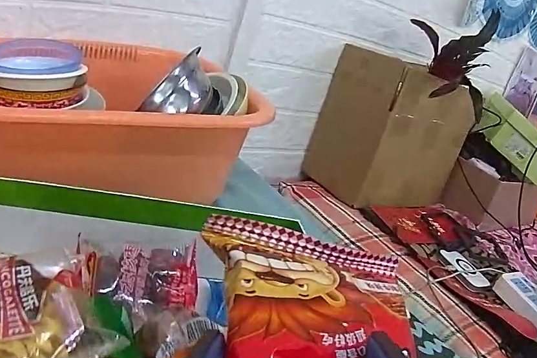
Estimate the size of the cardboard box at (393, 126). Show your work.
Actual size ~ 25.1 cm
Edge pixels: (364, 208), (416, 63)
Size in the image = sqrt((416 - 364)**2 + (208 - 63)**2) = 154 px
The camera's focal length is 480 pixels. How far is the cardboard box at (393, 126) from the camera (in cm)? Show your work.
Depth = focal length * actual size / size in the image = 480 * 25.1 / 154 = 78.2 cm
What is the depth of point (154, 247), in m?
0.361
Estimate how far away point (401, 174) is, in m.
0.808
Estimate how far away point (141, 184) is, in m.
0.401
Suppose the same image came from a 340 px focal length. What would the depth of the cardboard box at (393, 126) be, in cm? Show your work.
Depth = focal length * actual size / size in the image = 340 * 25.1 / 154 = 55.4 cm
